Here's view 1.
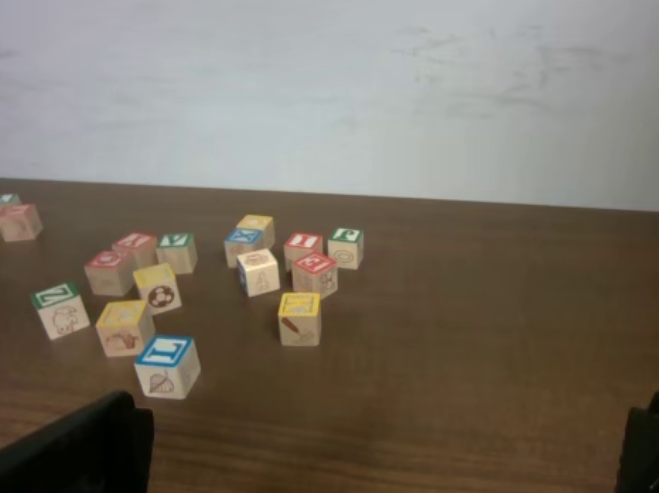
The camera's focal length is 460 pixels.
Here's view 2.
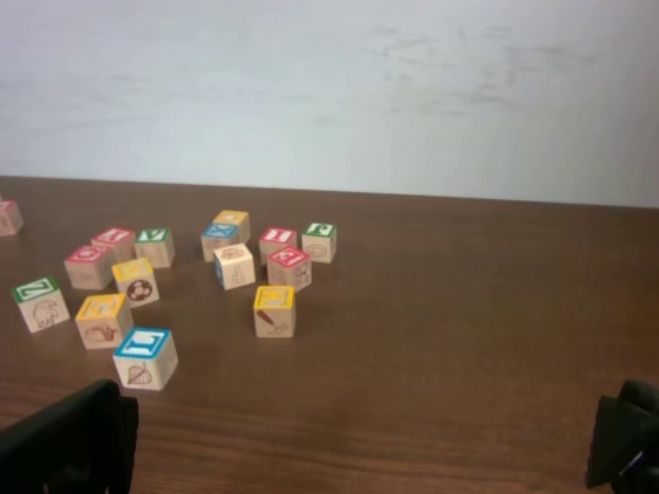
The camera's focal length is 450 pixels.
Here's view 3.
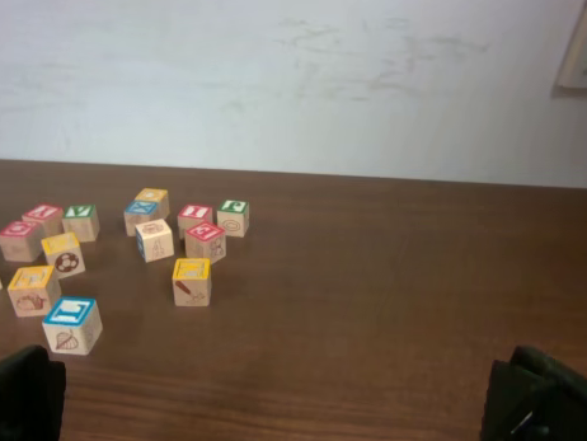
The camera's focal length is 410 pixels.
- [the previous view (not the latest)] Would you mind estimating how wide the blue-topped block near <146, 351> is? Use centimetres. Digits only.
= 4.4
